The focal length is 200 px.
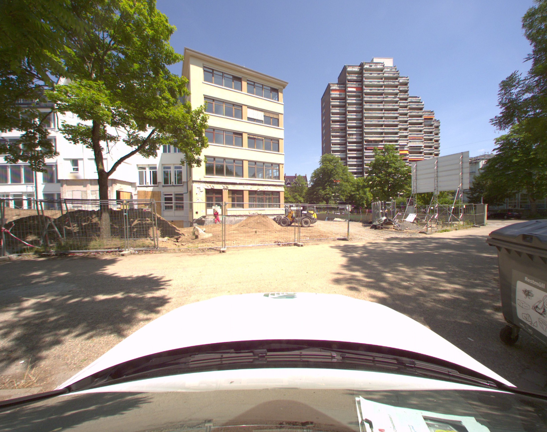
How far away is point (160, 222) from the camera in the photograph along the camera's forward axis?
13810mm

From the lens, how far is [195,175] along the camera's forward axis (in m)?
25.6

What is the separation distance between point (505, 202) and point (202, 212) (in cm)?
5020

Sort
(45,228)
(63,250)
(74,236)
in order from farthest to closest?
(74,236) > (45,228) > (63,250)

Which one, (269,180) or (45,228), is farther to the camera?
(269,180)

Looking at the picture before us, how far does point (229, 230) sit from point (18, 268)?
1222cm

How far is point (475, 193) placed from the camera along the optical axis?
37.1 metres

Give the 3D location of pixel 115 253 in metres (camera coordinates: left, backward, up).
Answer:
(6.06, -7.66, -1.43)

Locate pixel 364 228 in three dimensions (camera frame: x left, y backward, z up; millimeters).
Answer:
(-8050, -18850, -1239)

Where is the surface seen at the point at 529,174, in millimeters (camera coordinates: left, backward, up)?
(-36781, -29836, 5733)

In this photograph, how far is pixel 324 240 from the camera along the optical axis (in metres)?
11.2

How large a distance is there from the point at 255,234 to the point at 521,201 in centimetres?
5610

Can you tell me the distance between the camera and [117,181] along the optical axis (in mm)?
28149

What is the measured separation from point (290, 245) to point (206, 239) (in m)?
5.41

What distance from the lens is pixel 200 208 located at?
25923 mm

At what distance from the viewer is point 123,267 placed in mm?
6029

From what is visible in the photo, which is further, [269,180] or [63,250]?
[269,180]

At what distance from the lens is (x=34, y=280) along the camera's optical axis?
4.78 m

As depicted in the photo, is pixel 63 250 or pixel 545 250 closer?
pixel 545 250

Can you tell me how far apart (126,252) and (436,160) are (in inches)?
1058

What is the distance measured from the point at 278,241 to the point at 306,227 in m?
11.4

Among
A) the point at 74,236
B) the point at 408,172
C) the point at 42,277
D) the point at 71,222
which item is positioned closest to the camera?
the point at 42,277

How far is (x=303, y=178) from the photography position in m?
50.8
